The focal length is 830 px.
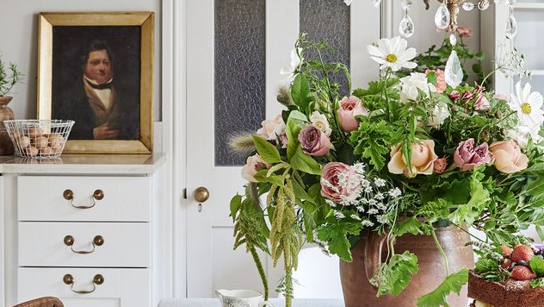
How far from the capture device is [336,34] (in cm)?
379

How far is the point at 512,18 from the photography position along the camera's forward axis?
174cm

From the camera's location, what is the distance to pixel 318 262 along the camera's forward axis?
90.1 inches

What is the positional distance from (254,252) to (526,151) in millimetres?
502

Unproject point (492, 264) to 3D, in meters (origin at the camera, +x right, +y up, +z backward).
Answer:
(0.35, -0.17, -1.35)

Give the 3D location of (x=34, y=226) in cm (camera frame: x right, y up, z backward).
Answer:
(-91, -28, -315)

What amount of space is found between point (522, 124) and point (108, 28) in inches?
105

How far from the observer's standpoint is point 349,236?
153 centimetres

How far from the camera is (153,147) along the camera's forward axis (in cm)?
376

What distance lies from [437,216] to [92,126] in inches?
104

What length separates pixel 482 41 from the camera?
3.76 metres

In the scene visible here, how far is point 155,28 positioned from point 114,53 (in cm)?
22

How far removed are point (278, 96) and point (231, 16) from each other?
222cm

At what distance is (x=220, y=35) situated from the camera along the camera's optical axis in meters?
3.77

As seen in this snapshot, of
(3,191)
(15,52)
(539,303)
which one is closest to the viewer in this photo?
(539,303)

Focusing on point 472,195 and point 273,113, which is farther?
point 273,113

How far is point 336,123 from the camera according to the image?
1443mm

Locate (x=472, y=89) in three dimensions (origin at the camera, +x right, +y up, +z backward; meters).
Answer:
(0.35, 0.11, -1.46)

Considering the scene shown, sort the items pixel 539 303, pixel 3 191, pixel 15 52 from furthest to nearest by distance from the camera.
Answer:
pixel 15 52, pixel 3 191, pixel 539 303

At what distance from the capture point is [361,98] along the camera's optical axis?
1.47m

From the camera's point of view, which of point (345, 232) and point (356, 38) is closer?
point (345, 232)

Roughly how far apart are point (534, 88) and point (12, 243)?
2.27 metres

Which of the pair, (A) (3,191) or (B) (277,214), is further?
(A) (3,191)
